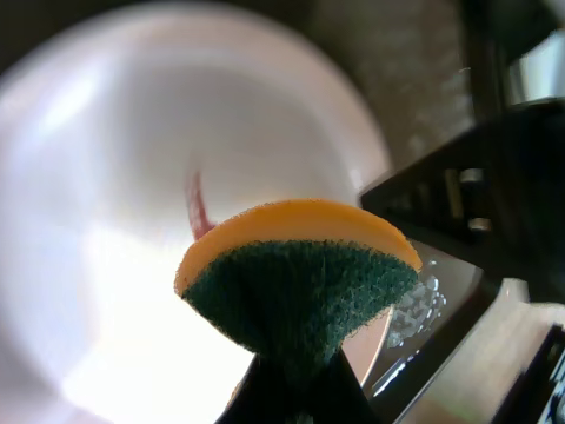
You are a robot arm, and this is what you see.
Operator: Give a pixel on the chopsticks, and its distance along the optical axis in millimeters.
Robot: not in the image
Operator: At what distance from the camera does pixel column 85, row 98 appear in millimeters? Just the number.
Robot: 134
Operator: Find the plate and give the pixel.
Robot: column 66, row 236
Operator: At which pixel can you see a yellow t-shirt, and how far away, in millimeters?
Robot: not in view
